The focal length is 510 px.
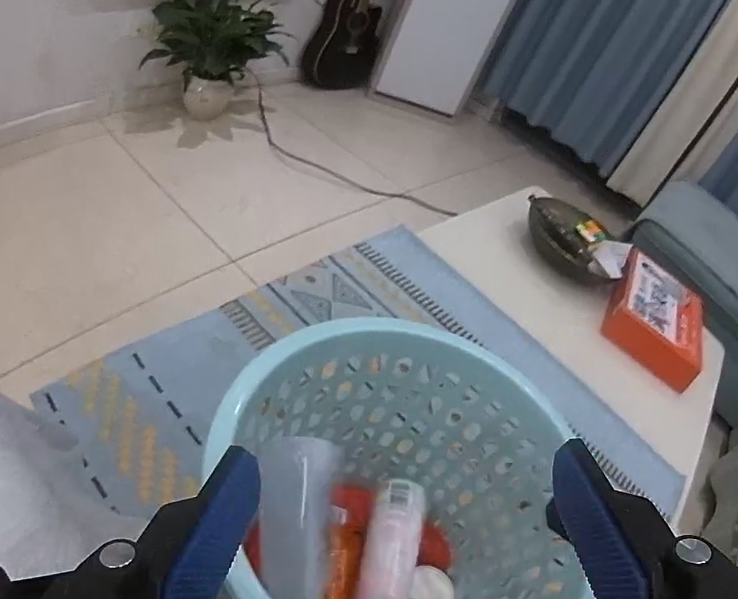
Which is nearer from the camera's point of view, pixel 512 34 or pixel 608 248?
pixel 608 248

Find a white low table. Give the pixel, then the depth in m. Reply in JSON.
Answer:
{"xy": [490, 256], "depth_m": 0.953}

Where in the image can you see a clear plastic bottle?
[296,518]

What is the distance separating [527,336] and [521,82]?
206.7cm

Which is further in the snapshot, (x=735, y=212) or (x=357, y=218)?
(x=735, y=212)

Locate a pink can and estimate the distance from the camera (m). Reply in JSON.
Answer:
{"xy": [387, 552], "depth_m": 0.375}

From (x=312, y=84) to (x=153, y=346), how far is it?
198.2 cm

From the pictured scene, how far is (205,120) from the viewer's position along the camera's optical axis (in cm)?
173.5

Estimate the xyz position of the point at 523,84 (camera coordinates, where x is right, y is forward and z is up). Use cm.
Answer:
(79.2, 240.9, 114.2)

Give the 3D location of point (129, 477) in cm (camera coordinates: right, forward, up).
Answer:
(-25.1, 45.8, -17.9)

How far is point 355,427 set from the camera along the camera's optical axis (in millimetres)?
419

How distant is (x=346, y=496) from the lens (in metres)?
0.434

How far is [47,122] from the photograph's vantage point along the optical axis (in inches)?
54.95

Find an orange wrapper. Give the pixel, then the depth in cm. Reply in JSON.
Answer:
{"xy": [339, 568], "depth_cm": 38.3}

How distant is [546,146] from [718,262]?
145.7 centimetres

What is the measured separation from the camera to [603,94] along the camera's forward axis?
2174 millimetres

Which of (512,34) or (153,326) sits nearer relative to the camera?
(153,326)

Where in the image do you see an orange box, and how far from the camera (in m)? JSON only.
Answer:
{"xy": [654, 321], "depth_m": 0.872}

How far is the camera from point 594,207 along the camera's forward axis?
7.771 ft

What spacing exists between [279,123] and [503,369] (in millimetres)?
1760

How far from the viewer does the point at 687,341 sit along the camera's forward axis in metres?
0.867

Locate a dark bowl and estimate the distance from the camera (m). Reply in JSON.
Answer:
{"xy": [563, 239], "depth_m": 0.953}

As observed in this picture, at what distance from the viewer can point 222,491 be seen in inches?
3.90
